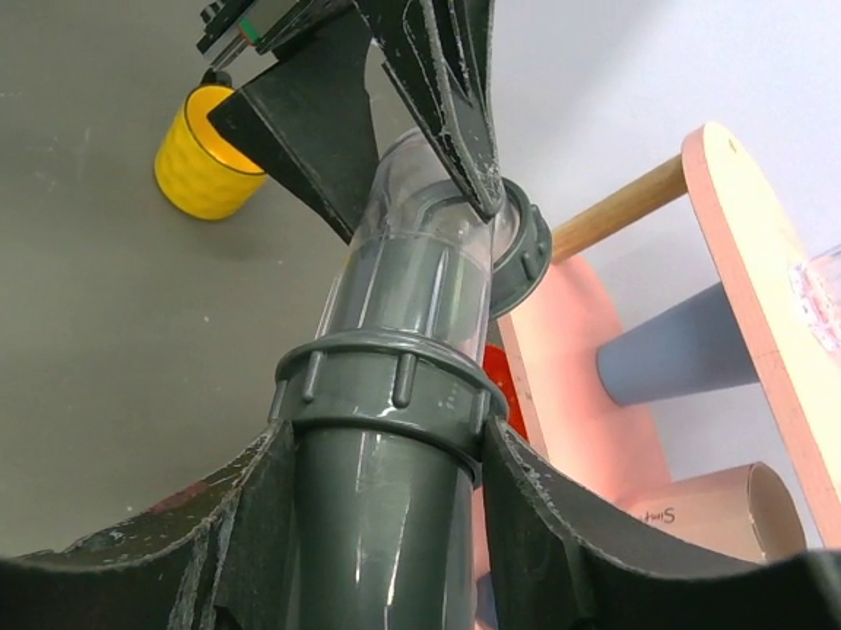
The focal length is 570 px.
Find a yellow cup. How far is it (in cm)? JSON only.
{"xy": [205, 175], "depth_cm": 47.2}
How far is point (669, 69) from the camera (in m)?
0.634
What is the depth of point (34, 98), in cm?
46.5
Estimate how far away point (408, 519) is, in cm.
11.9
